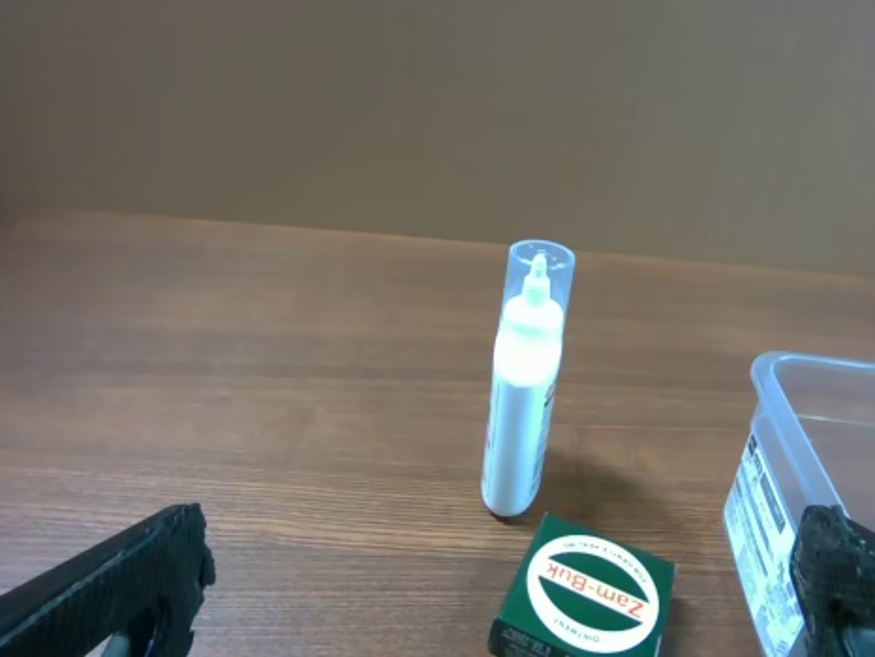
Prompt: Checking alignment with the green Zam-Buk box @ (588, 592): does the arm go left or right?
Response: right

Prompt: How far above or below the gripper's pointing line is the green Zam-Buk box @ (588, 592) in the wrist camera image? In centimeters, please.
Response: 14.4 cm down

